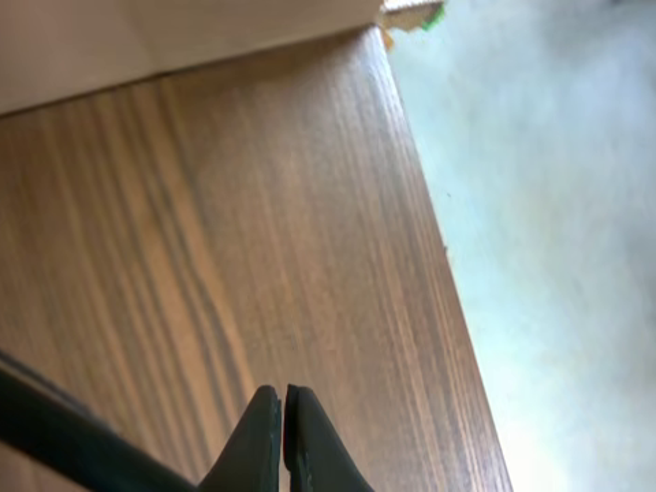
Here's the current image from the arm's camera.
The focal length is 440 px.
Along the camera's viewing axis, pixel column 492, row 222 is 116.2 cm out.
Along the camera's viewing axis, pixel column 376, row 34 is 29.0 cm out.
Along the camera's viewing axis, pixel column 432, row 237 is 29.2 cm out.
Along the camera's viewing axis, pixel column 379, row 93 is 28.9 cm out.
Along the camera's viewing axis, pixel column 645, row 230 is 124.7 cm out.
